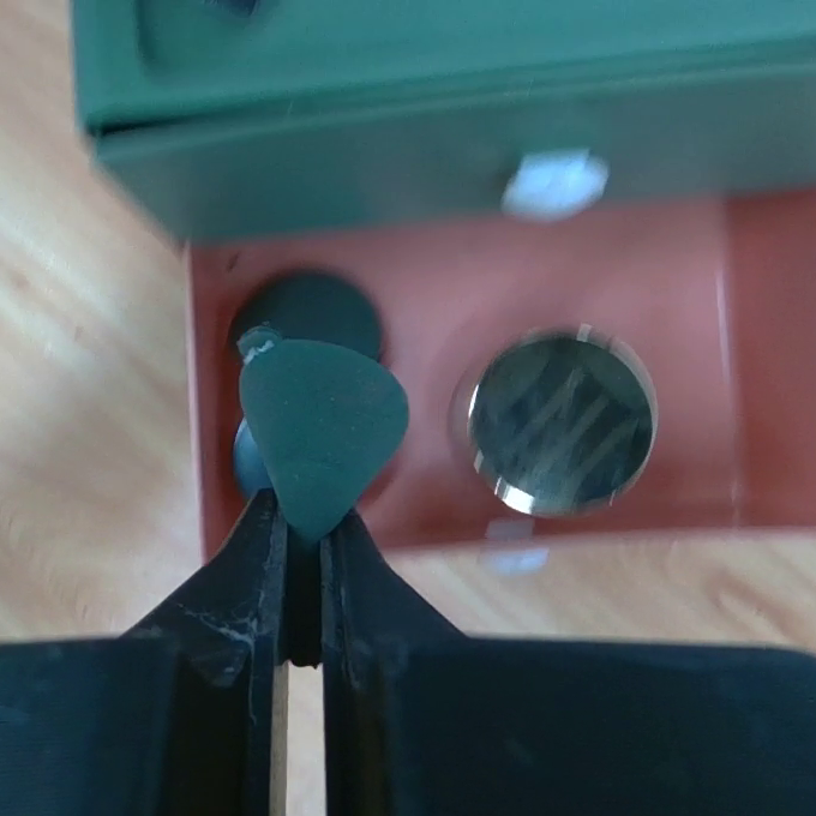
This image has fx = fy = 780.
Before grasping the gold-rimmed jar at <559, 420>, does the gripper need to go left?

no

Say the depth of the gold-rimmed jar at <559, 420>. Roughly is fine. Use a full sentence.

Relative to the camera, the gold-rimmed jar at <559, 420> sits at a depth of 23 centimetres.

